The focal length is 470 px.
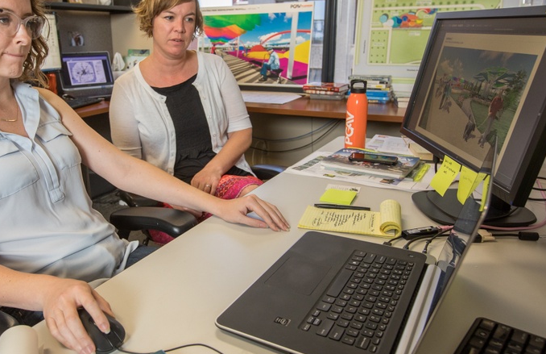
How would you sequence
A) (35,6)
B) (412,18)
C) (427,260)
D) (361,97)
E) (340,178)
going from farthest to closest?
1. (412,18)
2. (361,97)
3. (340,178)
4. (35,6)
5. (427,260)

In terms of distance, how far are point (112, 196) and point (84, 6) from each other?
4.15 feet

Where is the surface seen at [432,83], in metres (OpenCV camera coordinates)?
(0.41, -0.24, 1.27)

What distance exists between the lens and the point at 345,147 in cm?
166

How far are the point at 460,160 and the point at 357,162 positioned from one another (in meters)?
0.43

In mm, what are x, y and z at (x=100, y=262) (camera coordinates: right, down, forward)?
(-400, 198, 1066)

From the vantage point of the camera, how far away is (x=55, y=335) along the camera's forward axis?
62 cm

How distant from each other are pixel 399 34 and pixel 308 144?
81 centimetres

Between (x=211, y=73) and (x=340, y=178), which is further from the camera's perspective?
(x=211, y=73)

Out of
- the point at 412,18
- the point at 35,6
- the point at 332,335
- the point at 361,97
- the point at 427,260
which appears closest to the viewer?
the point at 332,335

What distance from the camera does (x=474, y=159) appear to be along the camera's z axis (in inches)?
40.3

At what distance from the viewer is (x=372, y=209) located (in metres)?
1.14

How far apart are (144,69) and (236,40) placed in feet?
4.99

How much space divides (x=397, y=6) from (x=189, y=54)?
1.39m

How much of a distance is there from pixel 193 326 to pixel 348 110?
3.74 ft

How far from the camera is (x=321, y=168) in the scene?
1470mm

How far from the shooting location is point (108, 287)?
0.77 meters

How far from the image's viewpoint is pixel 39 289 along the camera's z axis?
724 millimetres

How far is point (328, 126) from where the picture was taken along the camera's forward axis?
2.88m

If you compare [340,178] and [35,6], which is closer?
[35,6]

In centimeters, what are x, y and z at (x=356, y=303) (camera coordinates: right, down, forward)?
(12, 19, 71)

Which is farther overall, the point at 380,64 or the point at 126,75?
the point at 380,64

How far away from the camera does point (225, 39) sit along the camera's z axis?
3.22m
